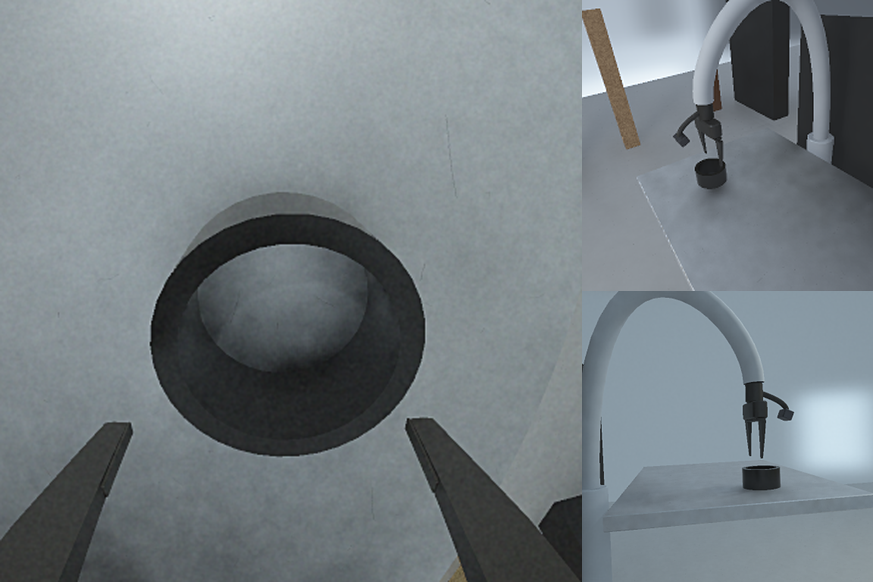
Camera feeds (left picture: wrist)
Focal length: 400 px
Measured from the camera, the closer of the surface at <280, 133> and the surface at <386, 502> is the surface at <280, 133>.
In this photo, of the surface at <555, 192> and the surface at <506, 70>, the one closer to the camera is the surface at <506, 70>.
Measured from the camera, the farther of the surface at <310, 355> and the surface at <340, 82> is the surface at <310, 355>.
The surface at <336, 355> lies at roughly 19 cm from the camera.
